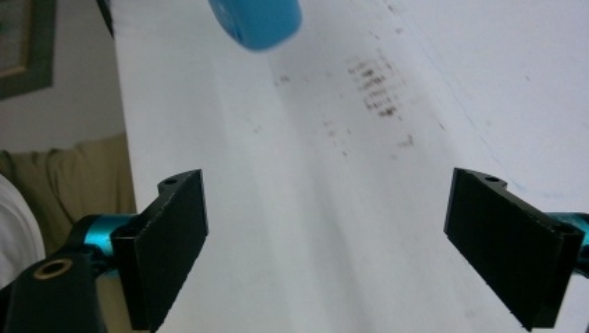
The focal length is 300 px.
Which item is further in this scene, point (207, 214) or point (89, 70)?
point (89, 70)

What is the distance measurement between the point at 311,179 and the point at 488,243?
0.18 m

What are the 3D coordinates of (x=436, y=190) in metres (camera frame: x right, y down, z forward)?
(0.115, 0.020, 0.243)

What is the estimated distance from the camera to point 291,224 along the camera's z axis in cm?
24.6

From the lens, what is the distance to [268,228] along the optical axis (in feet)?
0.81

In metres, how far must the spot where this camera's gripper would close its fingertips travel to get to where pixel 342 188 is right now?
0.14

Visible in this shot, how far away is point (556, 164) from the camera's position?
0.788 ft

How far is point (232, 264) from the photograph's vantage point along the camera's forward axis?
0.24 meters

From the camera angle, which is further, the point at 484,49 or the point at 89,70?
the point at 89,70

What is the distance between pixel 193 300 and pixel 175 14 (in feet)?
1.00

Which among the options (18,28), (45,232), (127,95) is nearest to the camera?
(127,95)

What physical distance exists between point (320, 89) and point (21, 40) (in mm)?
1654

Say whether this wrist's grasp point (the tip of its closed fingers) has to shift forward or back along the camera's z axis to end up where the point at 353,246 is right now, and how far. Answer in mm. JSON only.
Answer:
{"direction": "forward", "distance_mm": 122}

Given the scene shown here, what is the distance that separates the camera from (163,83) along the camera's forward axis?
310 mm

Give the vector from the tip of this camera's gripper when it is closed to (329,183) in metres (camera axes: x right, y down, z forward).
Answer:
(0.021, 0.008, 0.142)

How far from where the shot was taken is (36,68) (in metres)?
1.27

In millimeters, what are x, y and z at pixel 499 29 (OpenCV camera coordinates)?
(199, -132, 291)

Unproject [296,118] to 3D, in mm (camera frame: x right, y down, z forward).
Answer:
(2, -44, 279)

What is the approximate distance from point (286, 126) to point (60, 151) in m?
0.37

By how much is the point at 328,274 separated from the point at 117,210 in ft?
1.09

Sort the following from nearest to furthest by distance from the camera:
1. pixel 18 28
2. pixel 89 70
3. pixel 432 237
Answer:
pixel 432 237 < pixel 89 70 < pixel 18 28

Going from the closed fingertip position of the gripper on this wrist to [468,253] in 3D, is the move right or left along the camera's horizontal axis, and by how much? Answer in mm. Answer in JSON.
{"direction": "right", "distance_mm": 43}

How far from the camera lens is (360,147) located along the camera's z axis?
262 mm

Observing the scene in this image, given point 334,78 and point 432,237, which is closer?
point 432,237

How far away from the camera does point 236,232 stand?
0.813 feet

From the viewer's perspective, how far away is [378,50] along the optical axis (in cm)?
29.6

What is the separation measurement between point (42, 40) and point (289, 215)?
5.446 feet
